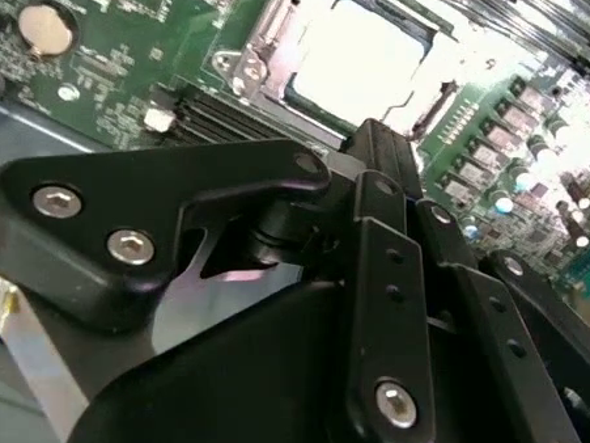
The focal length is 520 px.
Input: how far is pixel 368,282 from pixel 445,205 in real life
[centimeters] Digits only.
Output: 17.2
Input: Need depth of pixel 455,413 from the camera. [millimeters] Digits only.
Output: 77
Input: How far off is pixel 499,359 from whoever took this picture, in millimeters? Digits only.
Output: 81
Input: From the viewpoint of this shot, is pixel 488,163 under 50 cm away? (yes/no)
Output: yes
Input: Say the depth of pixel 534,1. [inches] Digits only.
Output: 7.4
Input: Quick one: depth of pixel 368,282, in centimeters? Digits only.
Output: 8.4
